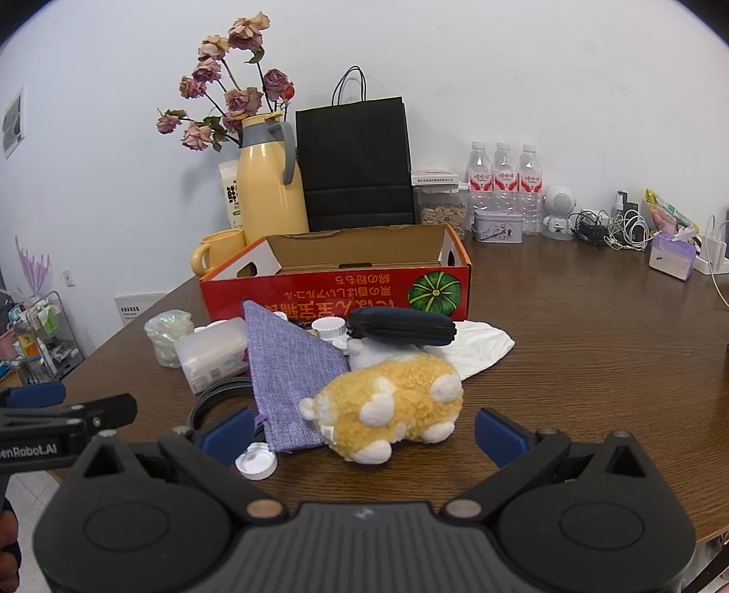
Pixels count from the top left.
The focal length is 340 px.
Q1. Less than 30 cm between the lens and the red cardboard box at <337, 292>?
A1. No.

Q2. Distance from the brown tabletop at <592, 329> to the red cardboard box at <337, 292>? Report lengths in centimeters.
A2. ~31.1 cm.

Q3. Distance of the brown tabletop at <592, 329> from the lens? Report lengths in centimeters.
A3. ~34.4 cm.

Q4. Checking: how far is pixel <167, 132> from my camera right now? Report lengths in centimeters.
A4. ~64.2 cm.

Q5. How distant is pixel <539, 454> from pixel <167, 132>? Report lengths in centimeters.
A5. ~94.8 cm.

